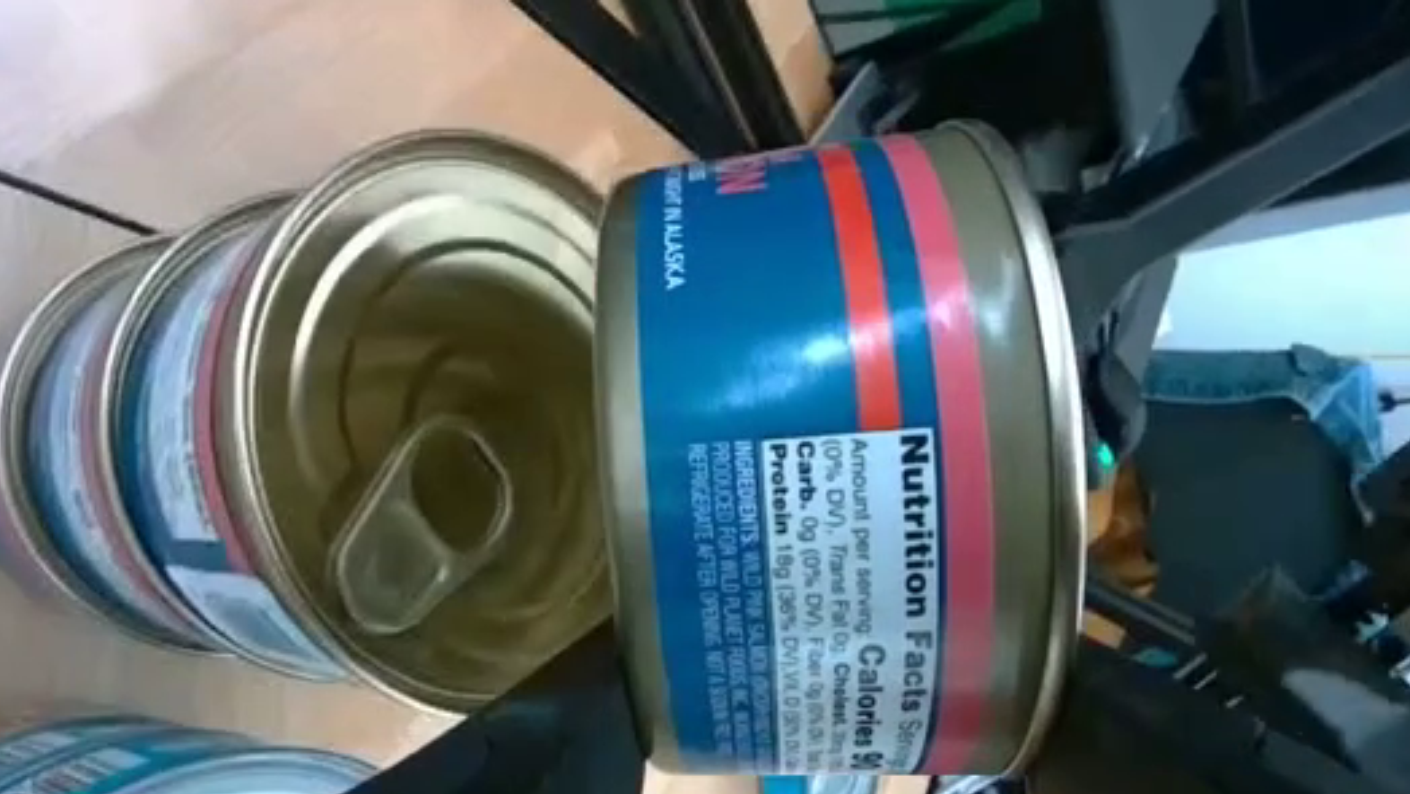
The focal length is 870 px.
Query: how long is the blue-and-red-labelled tin
I need it in metres. No need to be exact.
Result: 0.07
Query: will need to grip the blue-and-red-labelled tin, how wide is it
I need it in metres. No need to be exact.
Result: 0.04
